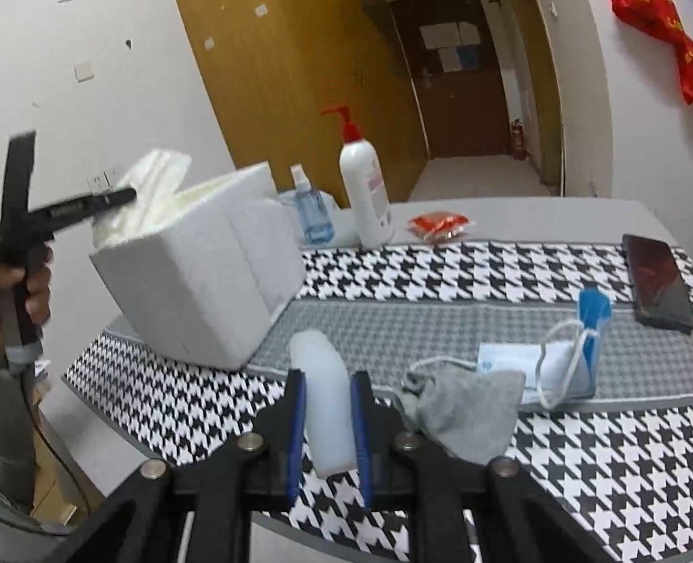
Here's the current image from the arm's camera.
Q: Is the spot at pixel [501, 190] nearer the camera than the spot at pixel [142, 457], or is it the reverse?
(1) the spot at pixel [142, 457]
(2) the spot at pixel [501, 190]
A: (1) the spot at pixel [142, 457]
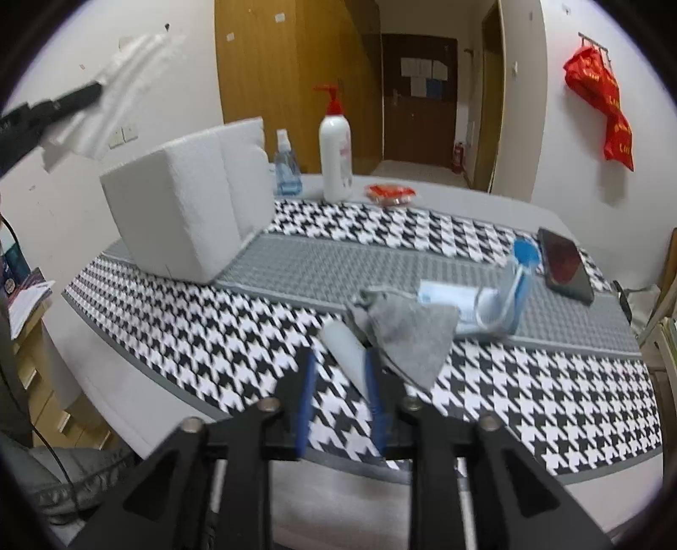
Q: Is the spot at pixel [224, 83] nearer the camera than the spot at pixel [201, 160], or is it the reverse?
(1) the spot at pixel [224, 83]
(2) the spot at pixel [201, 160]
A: (2) the spot at pixel [201, 160]
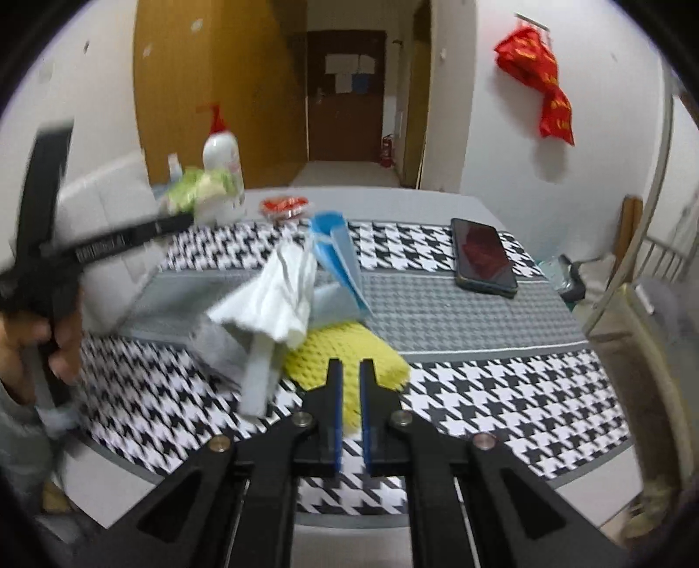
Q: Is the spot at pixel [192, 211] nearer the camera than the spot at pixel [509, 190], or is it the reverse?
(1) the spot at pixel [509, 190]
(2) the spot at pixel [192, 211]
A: (2) the spot at pixel [192, 211]
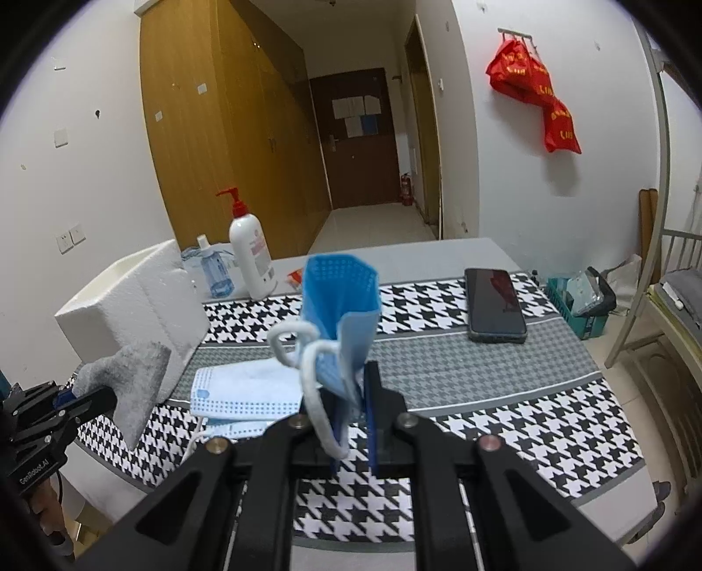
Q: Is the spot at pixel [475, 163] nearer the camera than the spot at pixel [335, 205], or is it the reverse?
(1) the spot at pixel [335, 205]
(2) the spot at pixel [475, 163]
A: (2) the spot at pixel [475, 163]
